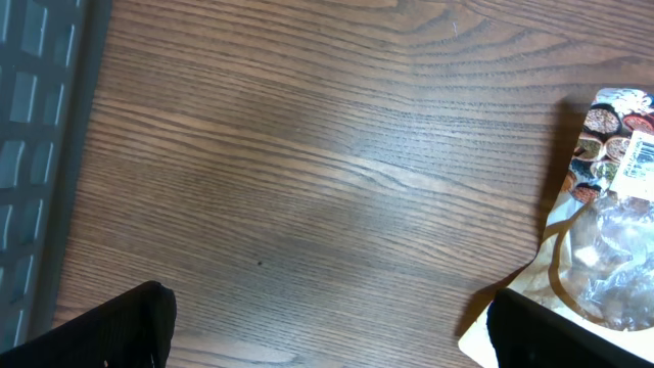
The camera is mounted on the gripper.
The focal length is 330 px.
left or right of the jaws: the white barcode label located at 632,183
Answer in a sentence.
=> For the white barcode label located at 632,183, it's right.
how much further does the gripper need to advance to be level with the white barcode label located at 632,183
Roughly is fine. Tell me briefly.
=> Approx. 4 inches.
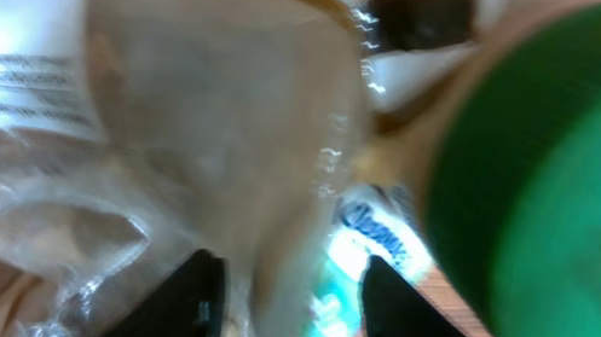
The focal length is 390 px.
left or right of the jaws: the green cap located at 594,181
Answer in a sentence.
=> For the green cap located at 594,181, it's right.
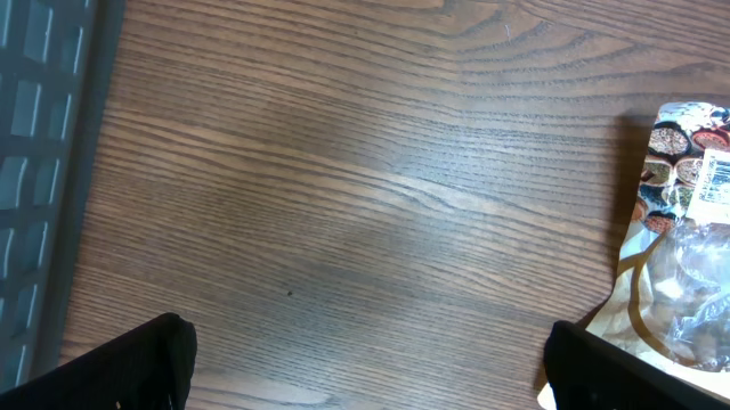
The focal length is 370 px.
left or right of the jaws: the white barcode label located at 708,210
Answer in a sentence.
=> For the white barcode label located at 708,210, it's right.
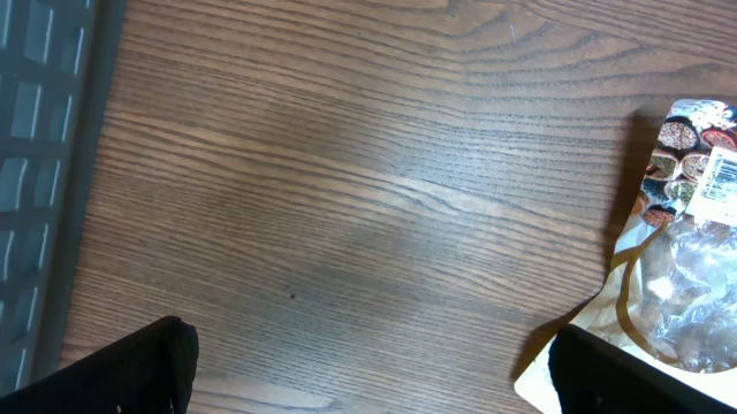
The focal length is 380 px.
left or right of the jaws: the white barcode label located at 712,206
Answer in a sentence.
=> For the white barcode label located at 712,206, it's right.
